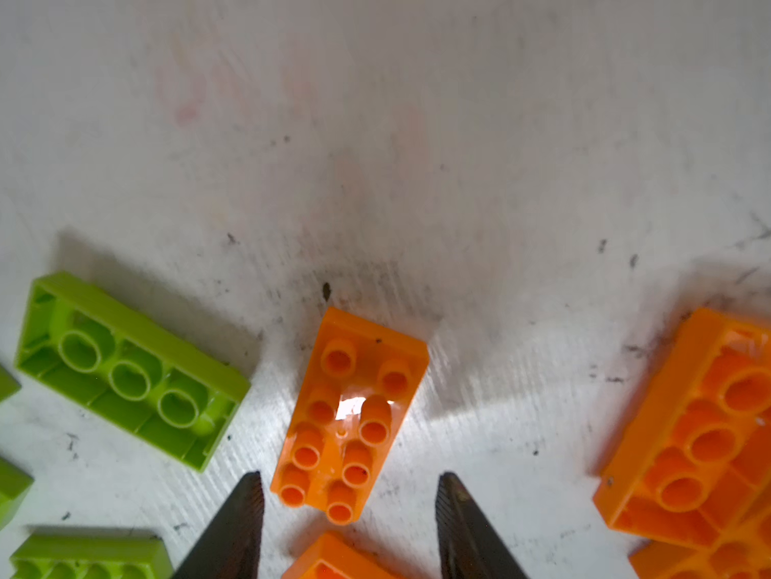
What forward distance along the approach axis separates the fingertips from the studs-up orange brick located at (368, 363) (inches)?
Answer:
0.6
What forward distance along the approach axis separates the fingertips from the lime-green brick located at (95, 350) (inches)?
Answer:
1.1
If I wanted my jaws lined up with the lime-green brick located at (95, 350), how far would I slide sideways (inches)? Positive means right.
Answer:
-3.2
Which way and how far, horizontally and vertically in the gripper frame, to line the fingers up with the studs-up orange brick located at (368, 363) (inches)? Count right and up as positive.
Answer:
[0.2, 1.2]
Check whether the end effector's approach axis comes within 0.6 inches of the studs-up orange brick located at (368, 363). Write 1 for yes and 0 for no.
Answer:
0
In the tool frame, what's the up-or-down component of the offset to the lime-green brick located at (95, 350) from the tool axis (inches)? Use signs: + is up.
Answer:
1.0
